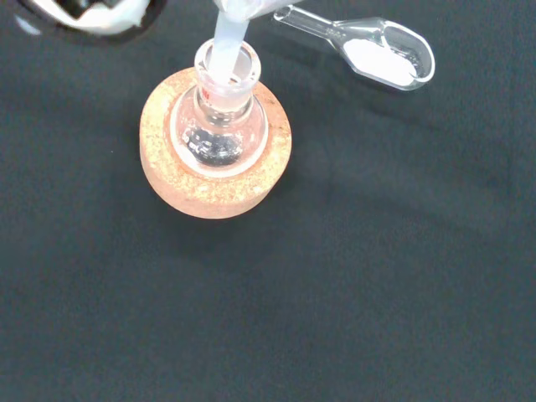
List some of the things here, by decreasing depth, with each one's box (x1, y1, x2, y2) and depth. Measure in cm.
1. glass weighing scoop: [273, 6, 435, 90]; 33.4 cm
2. white powder: [343, 39, 417, 86]; 33.1 cm
3. clear glass flask: [170, 39, 269, 178]; 24.8 cm

